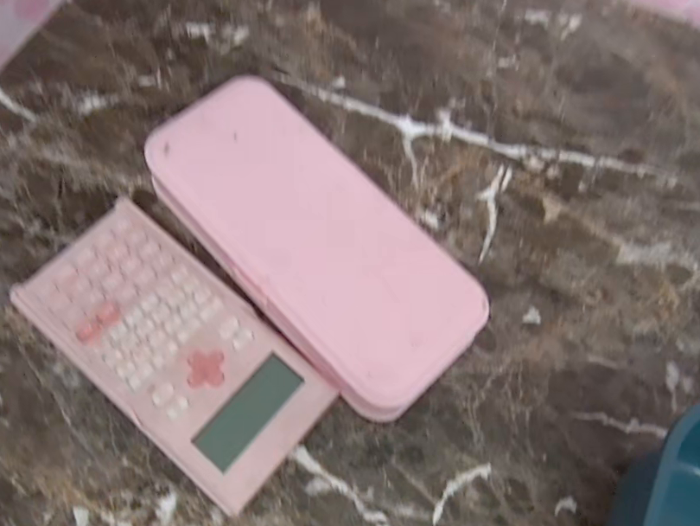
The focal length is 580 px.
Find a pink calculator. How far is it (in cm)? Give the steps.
Location: (169, 354)
Opposite edges: (69, 246), (286, 456)
Apparent size = √((286 - 69)² + (456 - 246)²) = 302 px
Actual size ≈ 15.9 cm
Depth = focal length · actual size / apparent size = 580 · 15.9 / 302 = 30.5 cm
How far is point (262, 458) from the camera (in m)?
0.28
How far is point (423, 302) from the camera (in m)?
0.30
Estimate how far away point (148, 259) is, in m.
0.31
